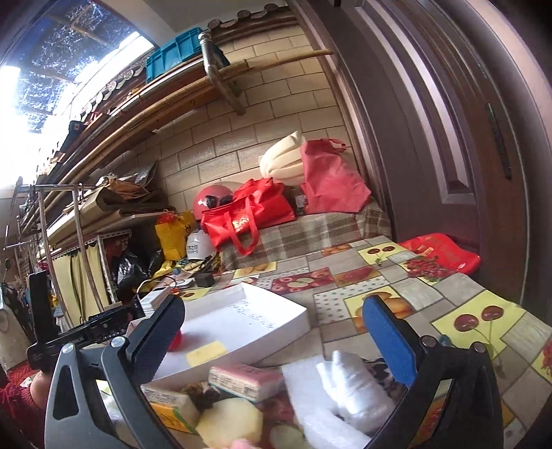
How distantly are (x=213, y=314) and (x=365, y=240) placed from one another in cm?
53.5

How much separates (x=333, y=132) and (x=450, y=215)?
80.1 cm

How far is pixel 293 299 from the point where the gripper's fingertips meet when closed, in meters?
0.34

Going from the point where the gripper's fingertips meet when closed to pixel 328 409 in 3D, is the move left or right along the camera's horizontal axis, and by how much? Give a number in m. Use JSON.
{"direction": "right", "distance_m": 0.047}

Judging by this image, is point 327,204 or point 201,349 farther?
point 327,204

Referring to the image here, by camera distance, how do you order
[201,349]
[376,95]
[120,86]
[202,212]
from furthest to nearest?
[120,86]
[202,212]
[376,95]
[201,349]

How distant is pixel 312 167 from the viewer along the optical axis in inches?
32.24

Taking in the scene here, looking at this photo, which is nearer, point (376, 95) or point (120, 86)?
point (376, 95)

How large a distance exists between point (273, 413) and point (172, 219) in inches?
42.46

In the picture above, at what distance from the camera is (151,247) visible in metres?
1.23

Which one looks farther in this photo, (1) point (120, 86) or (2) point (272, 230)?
(1) point (120, 86)

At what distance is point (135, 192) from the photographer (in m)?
1.05

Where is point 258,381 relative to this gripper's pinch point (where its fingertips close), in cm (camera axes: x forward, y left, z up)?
(4.9, 1.6, -11.2)

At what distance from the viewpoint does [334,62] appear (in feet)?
2.56

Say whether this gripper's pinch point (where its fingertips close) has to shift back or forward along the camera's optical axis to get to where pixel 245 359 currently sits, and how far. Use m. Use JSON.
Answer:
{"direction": "forward", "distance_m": 0.120}

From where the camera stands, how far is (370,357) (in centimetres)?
21.2

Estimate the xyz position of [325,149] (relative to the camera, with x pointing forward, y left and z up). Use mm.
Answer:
(879, -230, 378)

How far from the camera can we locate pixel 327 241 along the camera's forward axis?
2.726ft

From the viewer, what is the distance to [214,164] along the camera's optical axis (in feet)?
4.05

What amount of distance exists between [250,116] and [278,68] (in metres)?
0.41

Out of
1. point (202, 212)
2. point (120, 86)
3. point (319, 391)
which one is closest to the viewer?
point (319, 391)

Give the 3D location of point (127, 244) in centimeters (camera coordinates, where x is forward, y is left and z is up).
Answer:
(116.1, 96.2, -6.9)

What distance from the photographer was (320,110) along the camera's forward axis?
109.8cm

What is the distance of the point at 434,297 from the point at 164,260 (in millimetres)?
1216

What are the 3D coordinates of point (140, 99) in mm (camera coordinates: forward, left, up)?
(767, 683, 691)

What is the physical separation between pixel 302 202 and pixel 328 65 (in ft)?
2.60

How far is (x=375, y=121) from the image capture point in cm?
72.1
